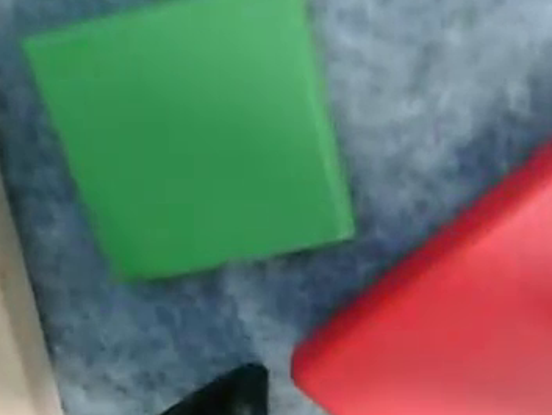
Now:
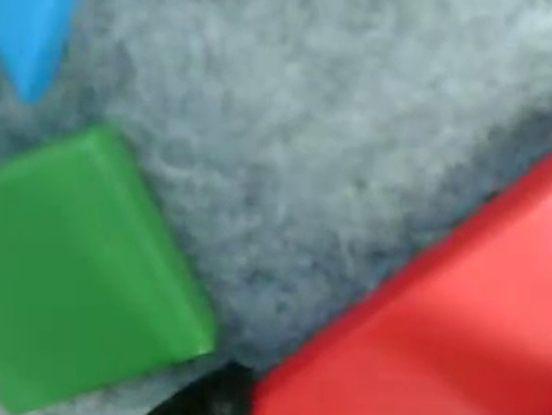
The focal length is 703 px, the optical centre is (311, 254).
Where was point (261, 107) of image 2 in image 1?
out of view
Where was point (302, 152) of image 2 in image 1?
[485, 38]
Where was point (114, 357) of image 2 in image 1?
[250, 230]
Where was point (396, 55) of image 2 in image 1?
out of view
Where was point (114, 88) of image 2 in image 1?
out of view
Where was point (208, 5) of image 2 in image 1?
out of view
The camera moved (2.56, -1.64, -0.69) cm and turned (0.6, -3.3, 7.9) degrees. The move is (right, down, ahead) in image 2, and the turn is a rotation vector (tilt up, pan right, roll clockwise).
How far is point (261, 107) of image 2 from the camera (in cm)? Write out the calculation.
Match in image 1: out of view, so can't triangulate
Estimated depth ~ 9.7 cm
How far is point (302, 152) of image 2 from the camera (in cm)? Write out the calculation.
Match in image 1: (485, 38)
Lens distortion: small
With the camera's turn undone = (485, 38) rotated by (-0.6, 3.3, -7.9) degrees = (496, 18)
Disparity in x = 496 - 302 = 194 px
Pixels from centre = 496 - 311 = 185 px
Depth = (focal length * move right - pixels from centre * move ahead) / disparity = (703 * 2.56 - 185 * (-0.69)) / 194 = (1799.68 - (-127.65)) / 194 = 1927.33 / 194 = 9.9 cm
